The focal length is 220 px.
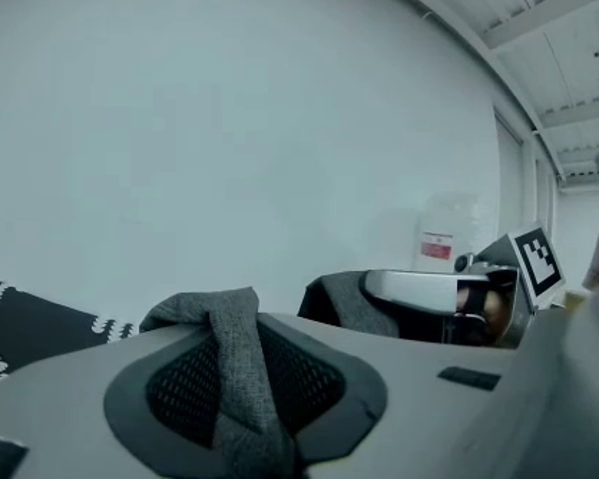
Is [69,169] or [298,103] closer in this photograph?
[69,169]

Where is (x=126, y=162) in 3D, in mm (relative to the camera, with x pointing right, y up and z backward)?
(-575, 245, -546)

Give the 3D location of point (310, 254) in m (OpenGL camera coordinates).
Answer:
(0.043, -0.060, -0.877)

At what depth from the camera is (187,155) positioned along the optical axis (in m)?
0.632

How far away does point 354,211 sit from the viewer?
0.942 metres

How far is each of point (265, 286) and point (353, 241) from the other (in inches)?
16.32

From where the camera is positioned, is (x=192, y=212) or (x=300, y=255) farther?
(x=300, y=255)

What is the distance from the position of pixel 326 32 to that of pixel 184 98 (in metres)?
0.792

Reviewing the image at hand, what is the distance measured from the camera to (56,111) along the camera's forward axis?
37.8 cm

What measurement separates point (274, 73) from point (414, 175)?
0.855 meters

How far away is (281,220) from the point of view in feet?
2.651

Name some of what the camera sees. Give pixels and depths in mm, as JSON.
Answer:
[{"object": "backpack", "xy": [338, 300], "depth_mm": 177}]

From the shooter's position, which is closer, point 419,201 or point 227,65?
point 227,65

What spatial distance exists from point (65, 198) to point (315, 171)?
0.959 metres

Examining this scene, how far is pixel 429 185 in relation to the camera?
1.138 m

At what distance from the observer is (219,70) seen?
0.626 metres

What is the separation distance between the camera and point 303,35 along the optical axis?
2.443 feet

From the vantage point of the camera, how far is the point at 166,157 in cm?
60.4
